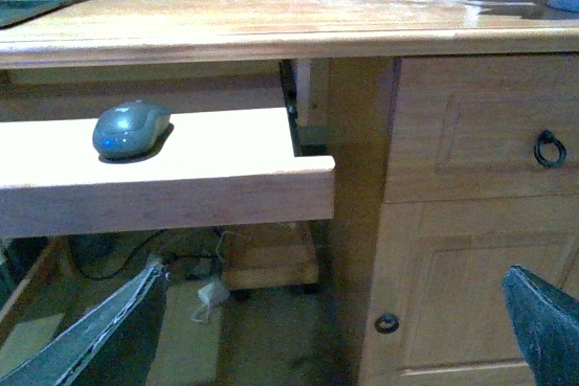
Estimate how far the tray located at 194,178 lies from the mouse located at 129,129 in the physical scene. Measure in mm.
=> 89 mm
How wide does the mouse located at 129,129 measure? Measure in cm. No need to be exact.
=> 6 cm
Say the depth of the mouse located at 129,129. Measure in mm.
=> 352 mm
